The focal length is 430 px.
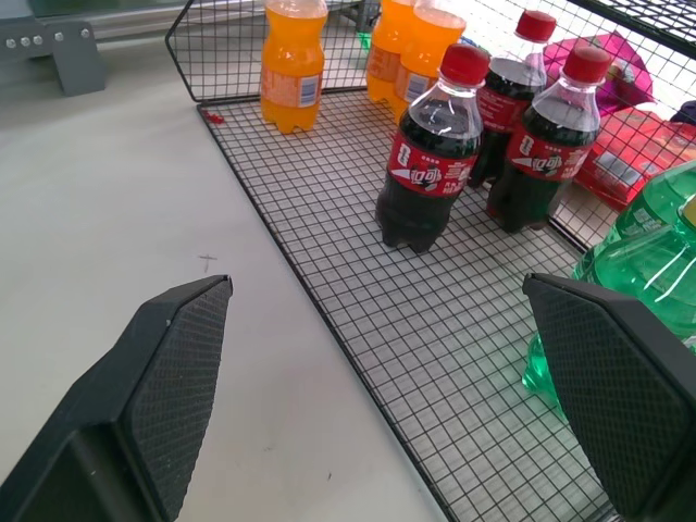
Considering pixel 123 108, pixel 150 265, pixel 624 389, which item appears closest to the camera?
pixel 624 389

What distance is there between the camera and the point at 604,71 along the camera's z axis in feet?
0.974

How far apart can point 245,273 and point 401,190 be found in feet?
0.429

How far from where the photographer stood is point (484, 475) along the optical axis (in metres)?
0.245

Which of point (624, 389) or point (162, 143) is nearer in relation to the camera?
point (624, 389)

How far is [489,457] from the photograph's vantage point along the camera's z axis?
0.827 ft

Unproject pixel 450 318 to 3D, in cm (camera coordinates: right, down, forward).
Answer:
(8.0, 4.3, 32.0)

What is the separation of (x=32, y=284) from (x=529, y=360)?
33.4 cm

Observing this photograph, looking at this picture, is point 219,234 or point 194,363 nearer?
point 194,363

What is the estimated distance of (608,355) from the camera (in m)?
0.071

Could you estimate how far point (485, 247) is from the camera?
0.381m

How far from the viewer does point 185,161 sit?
1.294 ft

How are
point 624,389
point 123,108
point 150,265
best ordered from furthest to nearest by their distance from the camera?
point 123,108 > point 150,265 > point 624,389

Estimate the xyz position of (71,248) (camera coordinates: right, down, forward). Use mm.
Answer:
(-196, -9, 305)

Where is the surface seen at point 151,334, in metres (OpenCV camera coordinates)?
(-0.031, 0.012, 0.070)

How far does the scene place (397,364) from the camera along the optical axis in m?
0.285

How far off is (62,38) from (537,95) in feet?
1.430

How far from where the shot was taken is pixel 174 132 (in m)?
0.423

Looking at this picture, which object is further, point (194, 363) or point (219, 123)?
point (219, 123)

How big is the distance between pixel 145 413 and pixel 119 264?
0.276m

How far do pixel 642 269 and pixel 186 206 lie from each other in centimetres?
31.7

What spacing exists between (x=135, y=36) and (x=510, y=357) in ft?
1.621

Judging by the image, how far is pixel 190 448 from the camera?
7.6 centimetres
